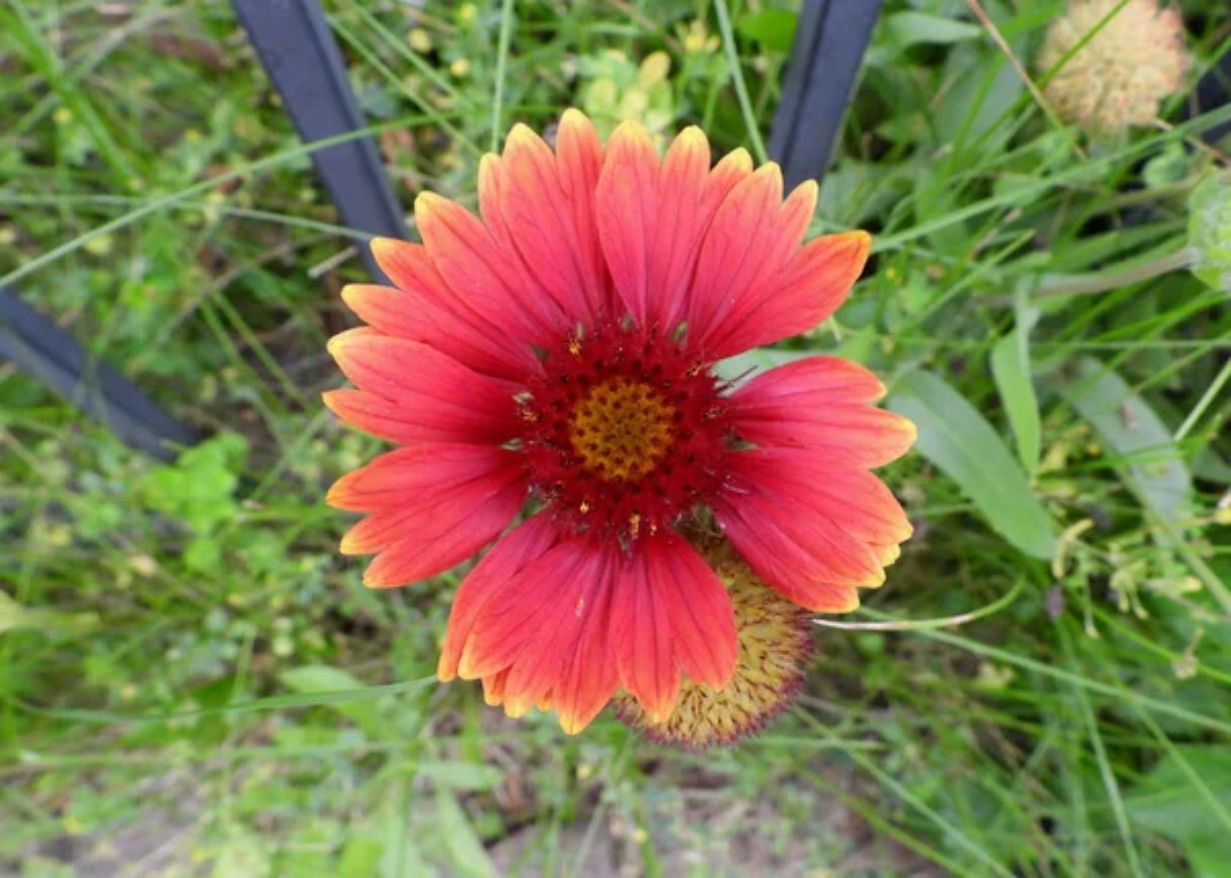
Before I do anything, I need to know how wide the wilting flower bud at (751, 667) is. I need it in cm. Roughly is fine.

2 centimetres.

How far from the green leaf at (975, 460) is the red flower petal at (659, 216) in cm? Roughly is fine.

6 centimetres.

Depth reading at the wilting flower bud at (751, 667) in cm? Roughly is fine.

15 centimetres.

